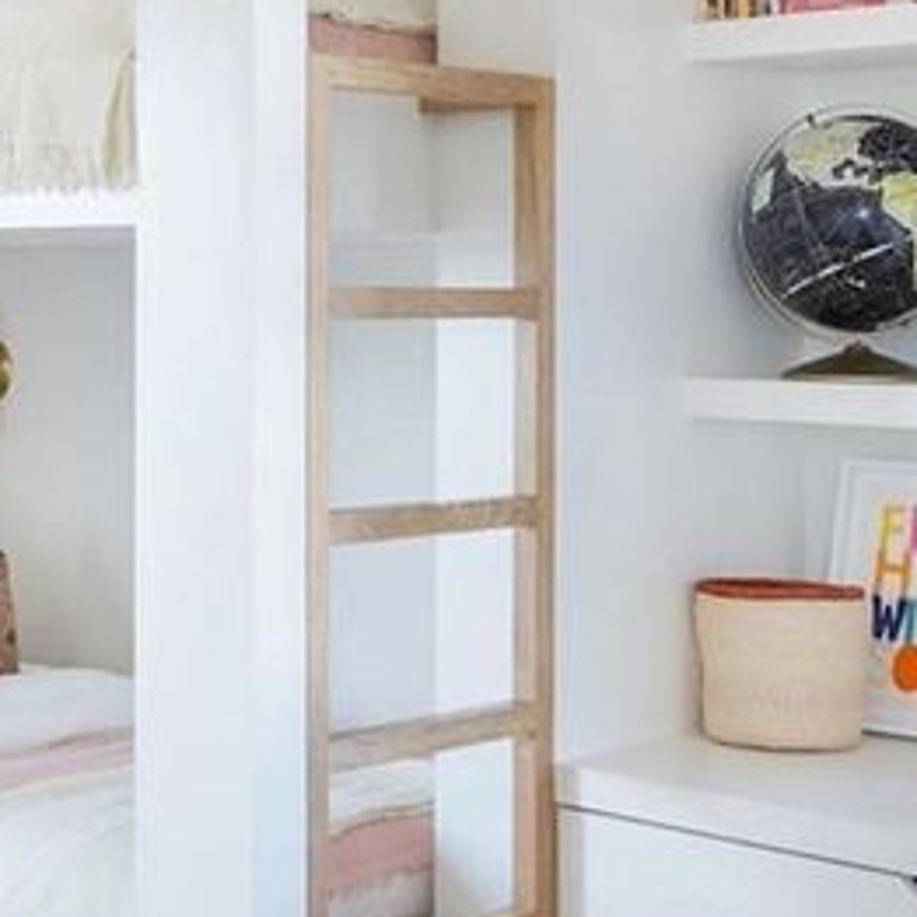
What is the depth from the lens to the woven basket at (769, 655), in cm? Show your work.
Edge pixels: (694, 665), (871, 665)
Real size parallel to the image plane ≈ 22.9 cm
Size in pixels = 871 - 694 = 177 px
Focal length ≈ 2360 px
Distance = focal length · real size / size in pixels = 2360 · 22.9 / 177 = 305.3 cm
